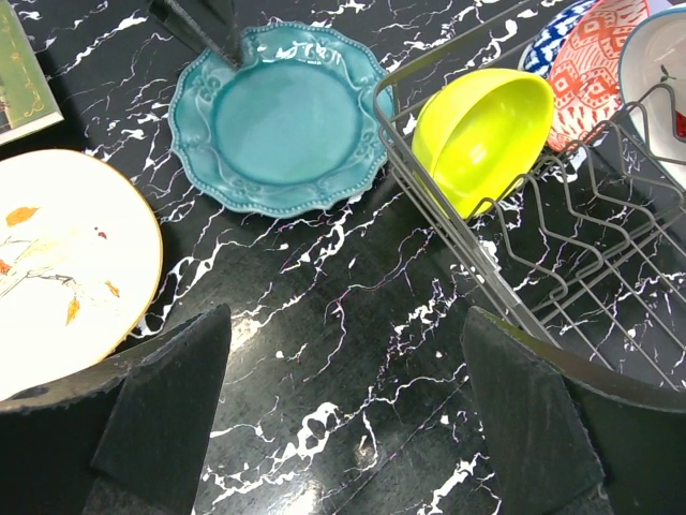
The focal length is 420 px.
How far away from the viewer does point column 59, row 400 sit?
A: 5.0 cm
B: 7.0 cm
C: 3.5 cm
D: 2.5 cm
B
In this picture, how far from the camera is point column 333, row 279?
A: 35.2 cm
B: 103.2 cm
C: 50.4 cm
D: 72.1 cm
A
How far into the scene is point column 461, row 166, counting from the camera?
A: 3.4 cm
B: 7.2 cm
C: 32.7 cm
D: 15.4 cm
C
